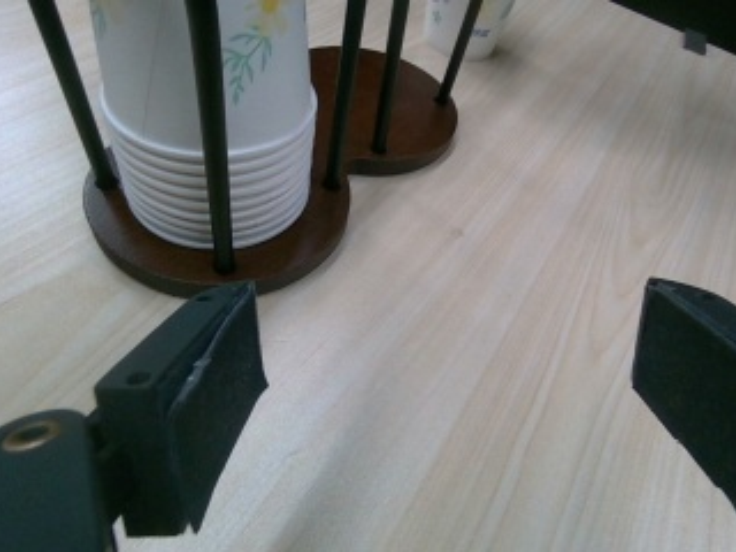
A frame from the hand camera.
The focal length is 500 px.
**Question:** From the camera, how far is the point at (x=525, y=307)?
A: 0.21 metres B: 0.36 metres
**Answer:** A

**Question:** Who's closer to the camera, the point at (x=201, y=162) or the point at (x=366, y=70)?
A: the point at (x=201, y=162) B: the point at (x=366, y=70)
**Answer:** A

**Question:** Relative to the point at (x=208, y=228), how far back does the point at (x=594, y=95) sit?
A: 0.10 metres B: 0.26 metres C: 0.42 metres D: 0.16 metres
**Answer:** D

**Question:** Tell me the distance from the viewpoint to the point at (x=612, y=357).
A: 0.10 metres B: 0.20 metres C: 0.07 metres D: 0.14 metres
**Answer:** B

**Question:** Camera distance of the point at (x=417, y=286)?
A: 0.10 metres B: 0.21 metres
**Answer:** B

